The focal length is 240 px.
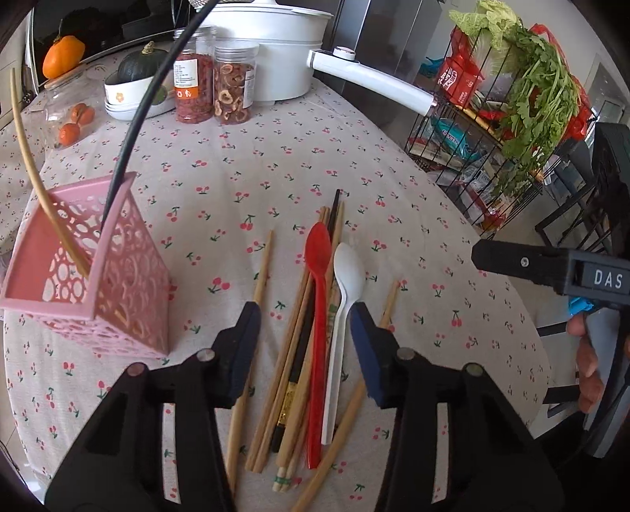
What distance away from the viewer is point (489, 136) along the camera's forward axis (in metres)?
0.30

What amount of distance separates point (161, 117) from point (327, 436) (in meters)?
0.44

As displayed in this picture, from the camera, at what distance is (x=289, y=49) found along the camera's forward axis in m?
0.27

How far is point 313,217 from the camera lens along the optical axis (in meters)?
0.23

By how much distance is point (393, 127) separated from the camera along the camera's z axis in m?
1.09

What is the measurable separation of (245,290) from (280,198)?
0.341 ft

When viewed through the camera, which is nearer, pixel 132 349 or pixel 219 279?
pixel 132 349

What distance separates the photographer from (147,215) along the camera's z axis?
0.20 metres

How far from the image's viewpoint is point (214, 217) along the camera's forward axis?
8.30 inches

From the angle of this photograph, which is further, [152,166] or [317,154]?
[317,154]

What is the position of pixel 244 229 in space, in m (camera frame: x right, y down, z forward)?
(-0.053, -0.016, 0.210)

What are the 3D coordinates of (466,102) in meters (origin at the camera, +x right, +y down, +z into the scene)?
(0.293, -0.263, 0.306)

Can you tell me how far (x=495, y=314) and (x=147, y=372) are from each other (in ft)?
0.98

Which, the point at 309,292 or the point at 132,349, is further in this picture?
the point at 309,292

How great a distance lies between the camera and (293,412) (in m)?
0.13

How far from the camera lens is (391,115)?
1.03 metres

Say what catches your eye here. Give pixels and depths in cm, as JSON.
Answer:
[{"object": "bowl", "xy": [129, 98], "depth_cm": 23.1}, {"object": "pink basket", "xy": [129, 284], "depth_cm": 9.7}, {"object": "red spoon", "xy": [317, 244], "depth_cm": 19.1}, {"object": "white spoon", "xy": [348, 267], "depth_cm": 18.4}, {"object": "white pot", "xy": [275, 47], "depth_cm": 25.4}, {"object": "long handle", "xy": [374, 78], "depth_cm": 28.5}]

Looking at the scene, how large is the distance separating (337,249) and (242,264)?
7.7 cm
